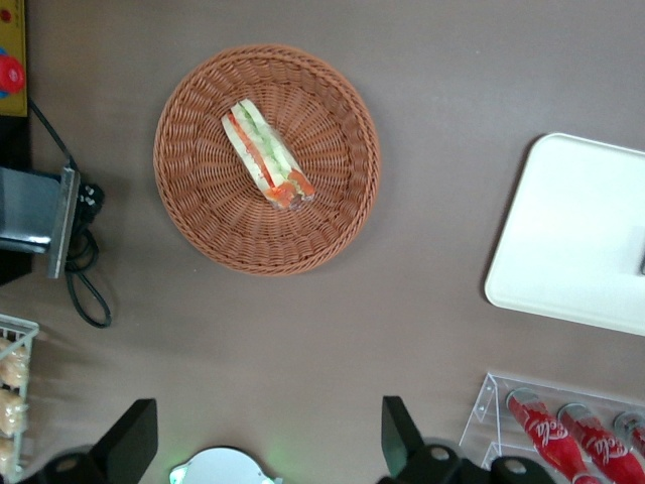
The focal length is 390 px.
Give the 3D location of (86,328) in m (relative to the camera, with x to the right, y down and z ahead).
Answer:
(-0.390, 0.132, 0.633)

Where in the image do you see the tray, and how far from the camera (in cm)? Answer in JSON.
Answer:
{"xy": [574, 242], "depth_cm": 58.5}

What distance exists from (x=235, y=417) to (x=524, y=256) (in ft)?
1.797

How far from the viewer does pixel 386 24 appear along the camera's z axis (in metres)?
0.507

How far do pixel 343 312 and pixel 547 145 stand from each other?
1.257 ft

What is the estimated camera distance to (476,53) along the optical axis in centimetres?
51.6

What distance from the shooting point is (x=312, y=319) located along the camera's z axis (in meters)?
0.626

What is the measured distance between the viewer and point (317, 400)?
66.9cm

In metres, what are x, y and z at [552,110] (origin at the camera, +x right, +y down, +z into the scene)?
(0.314, -0.188, 0.535)

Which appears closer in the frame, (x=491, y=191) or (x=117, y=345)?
(x=491, y=191)

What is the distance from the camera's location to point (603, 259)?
1.943ft

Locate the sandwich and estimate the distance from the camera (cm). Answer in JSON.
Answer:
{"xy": [266, 154], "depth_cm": 45.0}

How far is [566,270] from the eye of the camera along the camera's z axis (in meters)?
0.598

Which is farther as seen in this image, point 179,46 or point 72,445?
point 72,445

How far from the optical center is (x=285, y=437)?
0.690 m

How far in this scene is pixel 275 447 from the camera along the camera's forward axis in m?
0.696

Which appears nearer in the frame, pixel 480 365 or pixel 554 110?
pixel 554 110

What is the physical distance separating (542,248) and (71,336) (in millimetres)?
762

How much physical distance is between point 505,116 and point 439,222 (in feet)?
0.556
